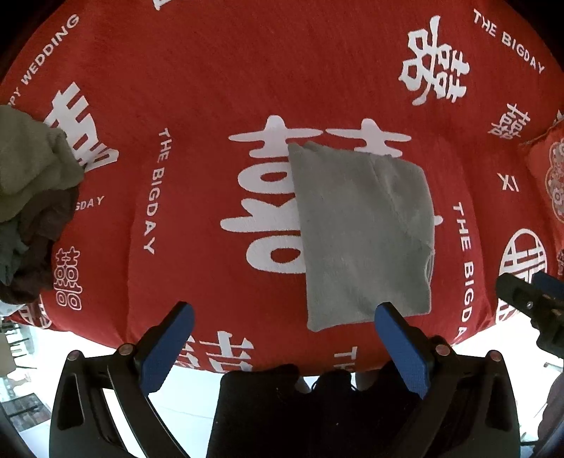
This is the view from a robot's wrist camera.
> Work out how far the red woven wedding bedspread at pixel [219, 70] is from the camera's viewpoint.
A) 18.4 cm B) 27.6 cm
B)
> How much further away from here is the surface at [145, 154] than the surface at [284, 297]?
A) 9.6 cm B) 17.8 cm
A)
> From the camera, how far is the surface at [210, 311]?
A) 54.9 cm B) 33.7 cm C) 89.3 cm
B)
> Figure out the depth difference between the surface at [424, 141] and the closer surface at [426, 200]
A) 9.7 cm B) 4.7 cm
A)
